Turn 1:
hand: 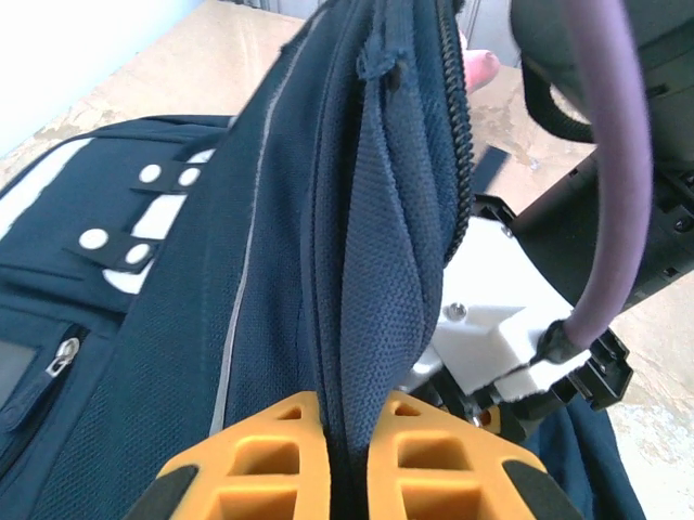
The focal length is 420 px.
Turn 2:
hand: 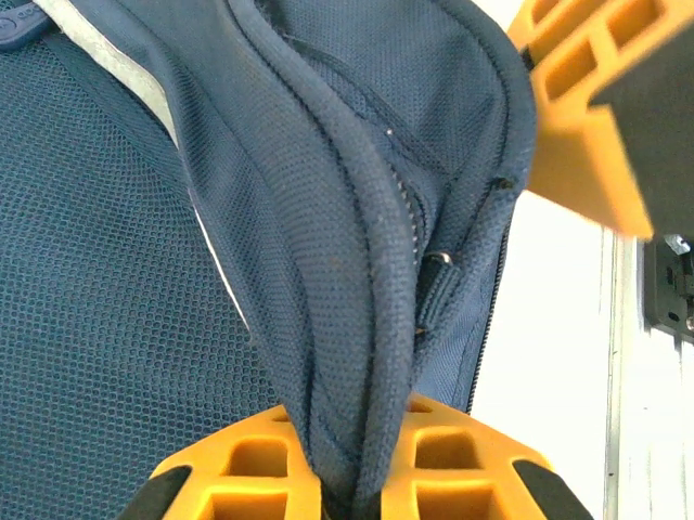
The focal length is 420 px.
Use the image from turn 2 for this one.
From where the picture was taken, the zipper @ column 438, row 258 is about 7.4 centimetres away.
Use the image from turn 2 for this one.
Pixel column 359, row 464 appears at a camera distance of 6.1 centimetres.
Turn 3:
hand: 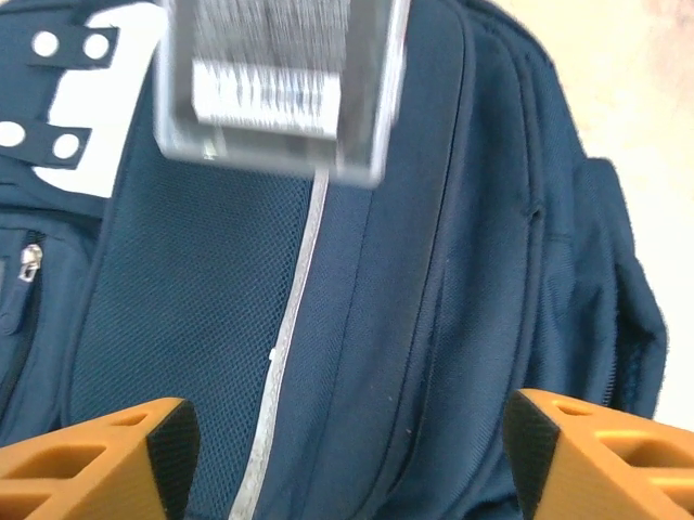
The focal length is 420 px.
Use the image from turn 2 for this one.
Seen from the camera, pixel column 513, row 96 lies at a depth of 8.0 centimetres.
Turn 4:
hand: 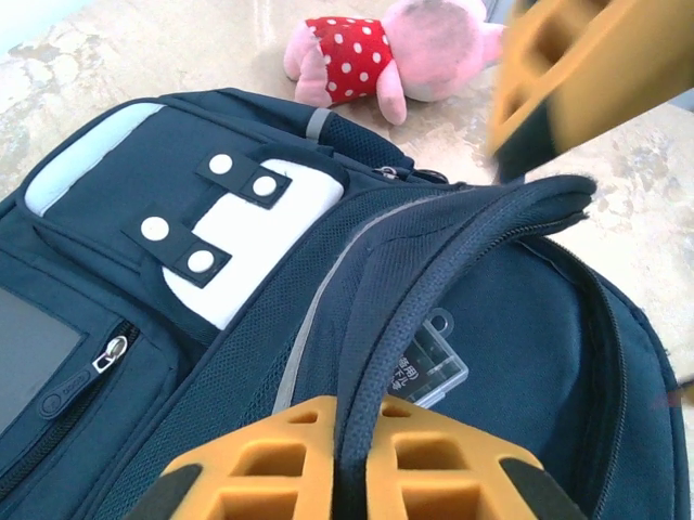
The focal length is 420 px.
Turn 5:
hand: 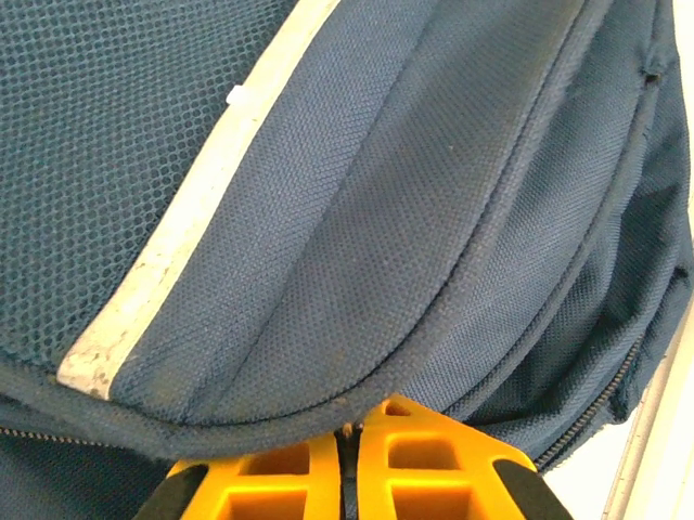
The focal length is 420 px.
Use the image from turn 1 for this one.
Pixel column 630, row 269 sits 7.7 centimetres from the camera.
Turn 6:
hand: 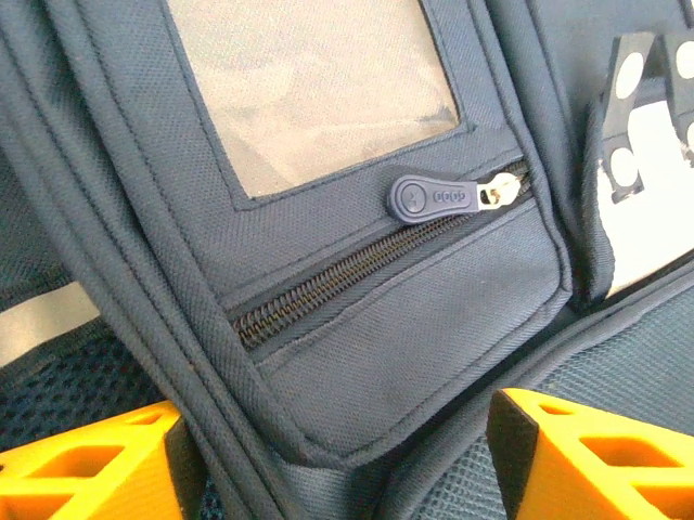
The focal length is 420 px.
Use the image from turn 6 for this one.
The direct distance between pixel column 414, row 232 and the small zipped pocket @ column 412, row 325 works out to 2.7 centimetres.
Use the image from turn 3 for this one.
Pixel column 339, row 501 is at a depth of 14.2 centimetres.
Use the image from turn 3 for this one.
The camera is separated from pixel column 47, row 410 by 20.0 centimetres.
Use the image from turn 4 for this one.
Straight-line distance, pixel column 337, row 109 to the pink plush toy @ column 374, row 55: 6.3 centimetres.
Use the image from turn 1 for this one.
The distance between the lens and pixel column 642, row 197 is 6.7 centimetres.
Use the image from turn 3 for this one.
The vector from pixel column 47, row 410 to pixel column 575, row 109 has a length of 34.0 centimetres.
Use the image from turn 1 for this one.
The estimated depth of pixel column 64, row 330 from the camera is 28.3 centimetres.
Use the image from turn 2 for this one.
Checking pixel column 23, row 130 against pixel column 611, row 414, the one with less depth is pixel column 23, row 130.
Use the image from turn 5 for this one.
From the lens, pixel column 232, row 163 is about 7.8 centimetres away.
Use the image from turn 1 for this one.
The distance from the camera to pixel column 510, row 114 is 48.5 centimetres.
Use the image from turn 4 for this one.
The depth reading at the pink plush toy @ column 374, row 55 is 37.8 centimetres.
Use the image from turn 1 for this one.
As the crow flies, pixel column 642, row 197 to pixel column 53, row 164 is 40.4 centimetres.
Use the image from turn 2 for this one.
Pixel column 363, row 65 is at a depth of 9.5 centimetres.
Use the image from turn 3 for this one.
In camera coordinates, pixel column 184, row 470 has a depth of 8.8 centimetres.
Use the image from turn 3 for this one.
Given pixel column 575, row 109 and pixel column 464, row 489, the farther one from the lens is pixel column 575, row 109.
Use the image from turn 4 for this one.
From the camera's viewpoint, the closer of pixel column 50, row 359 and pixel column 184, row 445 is pixel column 184, row 445.
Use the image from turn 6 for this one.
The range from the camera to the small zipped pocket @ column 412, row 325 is 11.4 centimetres.
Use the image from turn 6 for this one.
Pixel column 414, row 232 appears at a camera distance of 12.1 centimetres.
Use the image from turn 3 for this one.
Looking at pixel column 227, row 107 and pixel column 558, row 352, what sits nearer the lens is pixel column 227, row 107.
